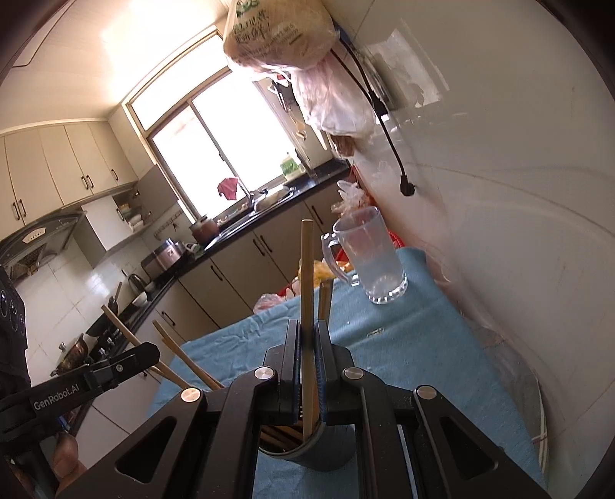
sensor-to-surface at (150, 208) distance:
1.88 meters
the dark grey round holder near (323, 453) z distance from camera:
0.17 meters
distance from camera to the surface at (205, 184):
1.92 meters
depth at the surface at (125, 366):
0.12 meters
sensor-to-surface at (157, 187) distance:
1.80 meters
